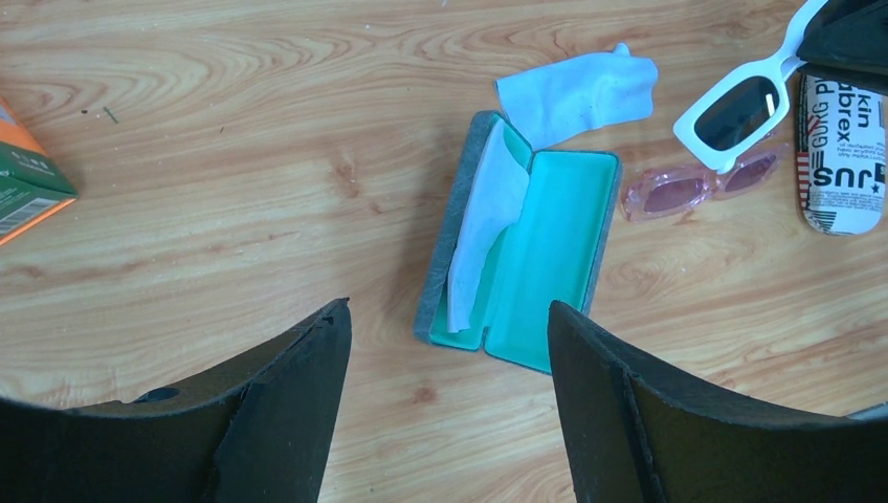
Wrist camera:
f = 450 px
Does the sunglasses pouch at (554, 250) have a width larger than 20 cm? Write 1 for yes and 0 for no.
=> 0
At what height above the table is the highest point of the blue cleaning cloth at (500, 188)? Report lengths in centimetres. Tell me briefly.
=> Its top is 6.1 cm up.
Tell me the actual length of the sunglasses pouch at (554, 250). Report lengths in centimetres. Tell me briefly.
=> Maybe 15.8 cm.
